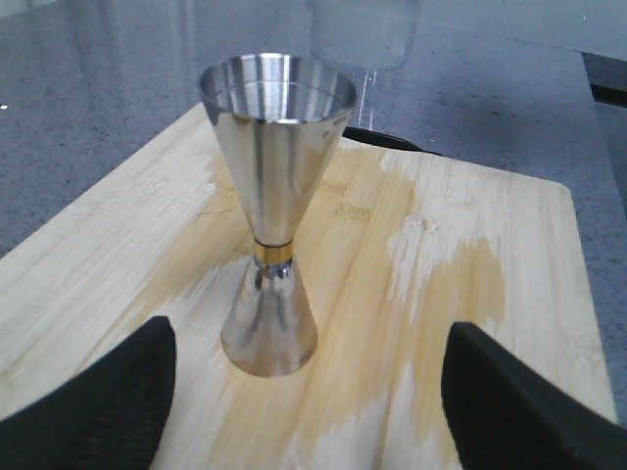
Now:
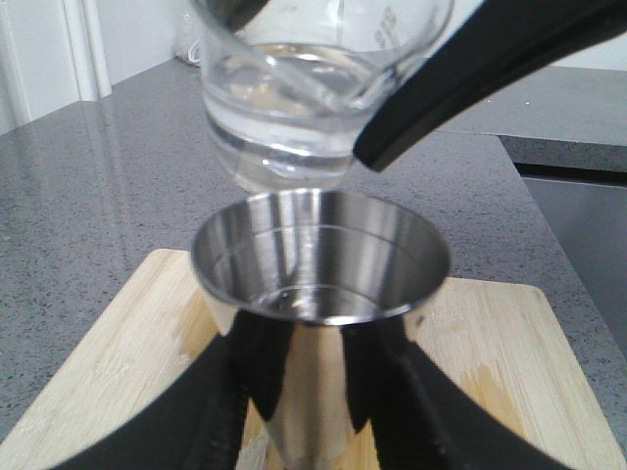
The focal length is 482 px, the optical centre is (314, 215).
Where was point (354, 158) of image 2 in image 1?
moved
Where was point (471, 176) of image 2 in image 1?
[538, 86]
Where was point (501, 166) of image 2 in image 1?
[573, 81]
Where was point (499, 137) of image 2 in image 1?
[581, 54]
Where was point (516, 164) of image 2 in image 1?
[594, 85]
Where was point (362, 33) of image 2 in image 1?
out of view
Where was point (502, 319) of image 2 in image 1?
[518, 205]
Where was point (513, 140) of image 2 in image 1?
[598, 59]
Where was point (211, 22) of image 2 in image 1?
moved
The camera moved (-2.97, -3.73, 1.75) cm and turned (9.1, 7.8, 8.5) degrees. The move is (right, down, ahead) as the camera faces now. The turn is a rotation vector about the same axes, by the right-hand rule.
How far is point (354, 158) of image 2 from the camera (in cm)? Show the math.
In image 1: it moved, so can't triangulate
Depth by eye ≈ 9.6 cm
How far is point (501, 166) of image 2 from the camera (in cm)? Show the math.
In image 1: (573, 81)
Lens distortion: small
Without the rotation = (573, 81) rotated by (-9.1, -7.8, -8.5) degrees = (472, 137)
Shift in x = 472 - 501 = -29 px
Pixels from centre = 472 - 314 = 158 px
Depth = (focal length × move right - pixels from centre × move ahead) / shift = (482 × (-2.97) - 158 × 1.75) / (-29) = (-1431.54 - 276.5) / (-29) = -1708.04 / (-29) = 58.9 cm
